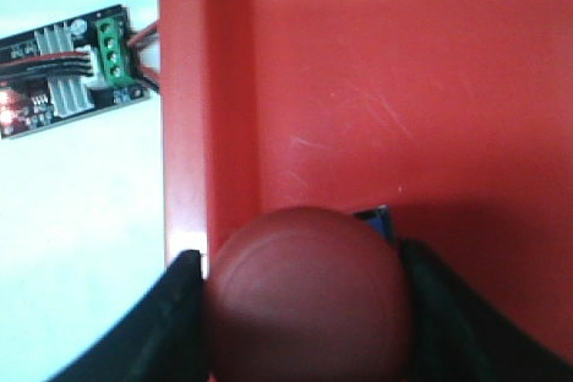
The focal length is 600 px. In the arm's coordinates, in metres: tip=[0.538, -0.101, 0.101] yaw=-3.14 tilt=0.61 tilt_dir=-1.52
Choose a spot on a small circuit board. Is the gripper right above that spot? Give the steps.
Small circuit board: pixel (39, 104)
Going straight down, the gripper lands at: (311, 293)
Gap right in the picture ~ -0.091 m
Gap up in the picture ~ 0.061 m
Picture right, in the arm's axes = (cos(yaw), sin(yaw)) = (cos(-3.14), sin(-3.14)) = (-1.000, -0.002)
Picture up, in the arm's axes = (-sin(yaw), cos(yaw)) = (0.002, -1.000)
Move = gap right * picture right + gap up * picture up = -0.091 * (-1.000, -0.002) + 0.061 * (0.002, -1.000) = (0.091, -0.061) m
Target = tip + move = (0.538, -0.101) + (0.091, -0.061) = (0.629, -0.162) m
Length of the move = sqrt(0.091**2 + (-0.061)**2) = 0.110 m
Lined up (within 0.02 m)? 0.110 >= 0.02, so no
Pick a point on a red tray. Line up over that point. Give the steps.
Red tray: pixel (456, 49)
Going straight down, the gripper lands at: (311, 293)
Gap right in the picture ~ 0.047 m
Gap up in the picture ~ 0.074 m
Picture right, in the arm's axes = (cos(yaw), sin(yaw)) = (cos(-3.14), sin(-3.14)) = (-1.000, -0.002)
Picture up, in the arm's axes = (-sin(yaw), cos(yaw)) = (0.002, -1.000)
Move = gap right * picture right + gap up * picture up = 0.047 * (-1.000, -0.002) + 0.074 * (0.002, -1.000) = (-0.047, -0.074) m
Target = tip + move = (0.538, -0.101) + (-0.047, -0.074) = (0.491, -0.175) m
Length of the move = sqrt((-0.047)**2 + (-0.074)**2) = 0.088 m
Lined up to begin with (within 0.02 m)? 0.088 >= 0.02, so no
